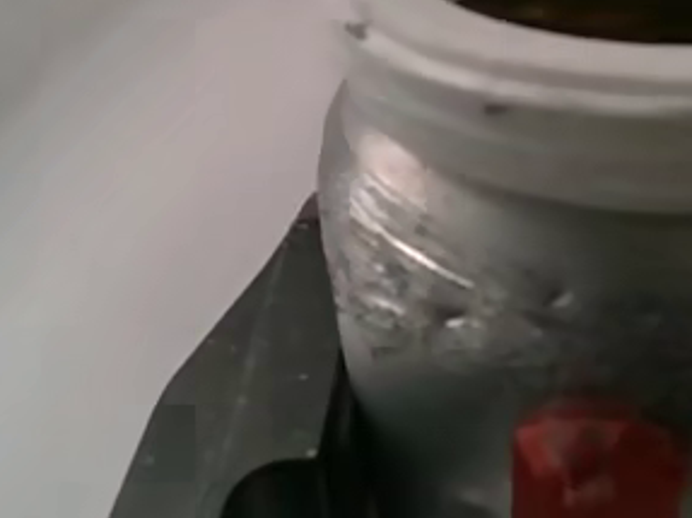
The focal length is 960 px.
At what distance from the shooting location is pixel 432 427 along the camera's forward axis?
63 millimetres

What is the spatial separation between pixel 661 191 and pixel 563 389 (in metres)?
0.014

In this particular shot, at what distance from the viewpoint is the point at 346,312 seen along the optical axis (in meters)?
0.066

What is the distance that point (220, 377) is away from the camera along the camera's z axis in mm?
71

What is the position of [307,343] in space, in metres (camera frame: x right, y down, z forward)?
(-0.003, 0.006, 0.071)

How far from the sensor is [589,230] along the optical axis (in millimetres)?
52

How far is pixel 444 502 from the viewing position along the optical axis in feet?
0.217

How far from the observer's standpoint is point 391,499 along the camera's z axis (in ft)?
0.230

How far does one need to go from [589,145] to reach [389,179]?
1.3 centimetres

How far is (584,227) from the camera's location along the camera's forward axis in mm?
52

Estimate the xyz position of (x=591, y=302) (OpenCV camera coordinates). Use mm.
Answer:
(14, 3, 54)

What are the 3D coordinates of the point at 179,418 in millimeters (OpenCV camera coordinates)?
(-11, 11, 69)

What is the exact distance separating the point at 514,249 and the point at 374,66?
0.013 m

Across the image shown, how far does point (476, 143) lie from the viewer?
5.3 cm

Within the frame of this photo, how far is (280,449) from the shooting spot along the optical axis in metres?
0.064

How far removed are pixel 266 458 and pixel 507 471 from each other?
0.015 m
